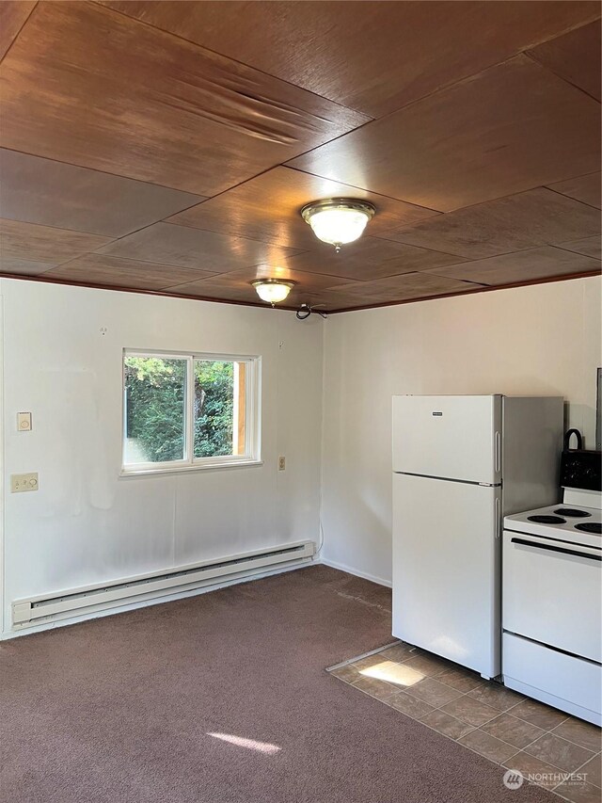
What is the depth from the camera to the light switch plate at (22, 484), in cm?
388.9
